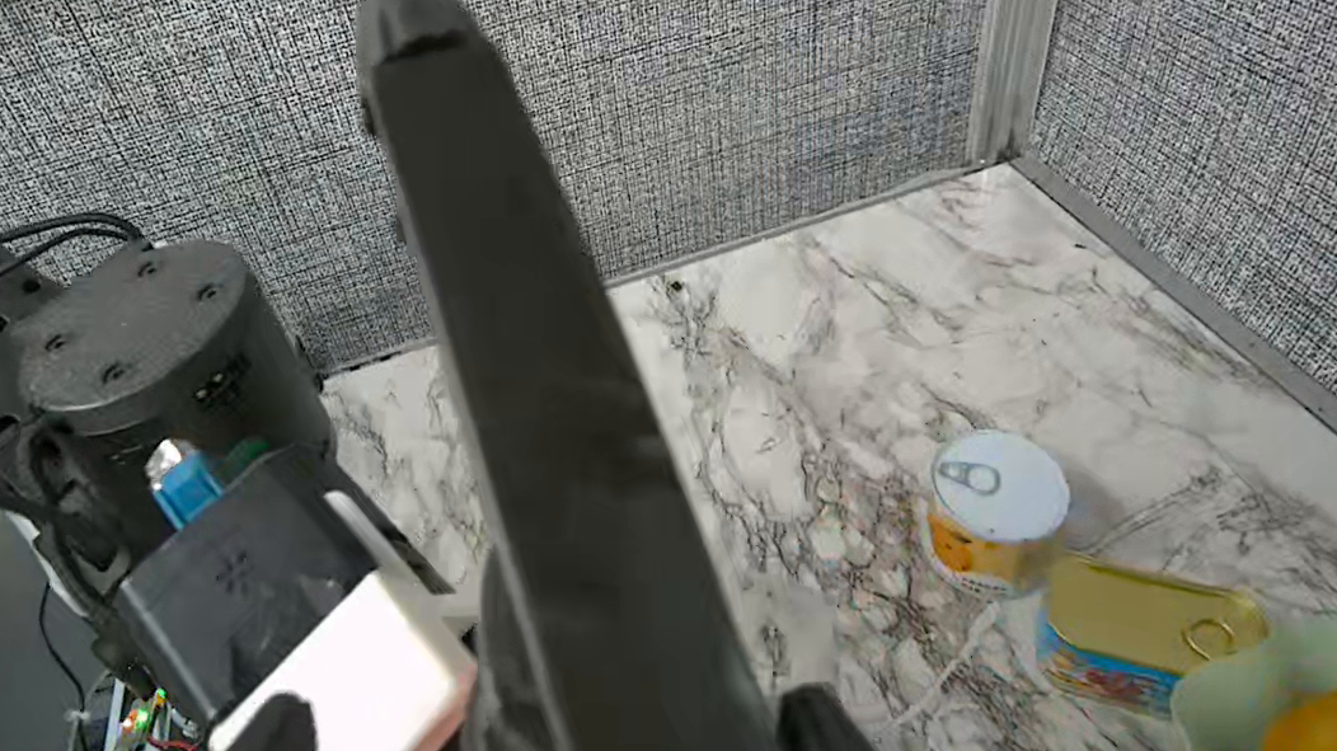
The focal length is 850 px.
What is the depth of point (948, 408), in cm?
63.5
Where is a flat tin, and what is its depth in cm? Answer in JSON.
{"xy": [1144, 622], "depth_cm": 45.5}
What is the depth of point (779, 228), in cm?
85.1
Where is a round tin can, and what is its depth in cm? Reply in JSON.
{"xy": [997, 514], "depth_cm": 50.3}
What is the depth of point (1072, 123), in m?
0.784
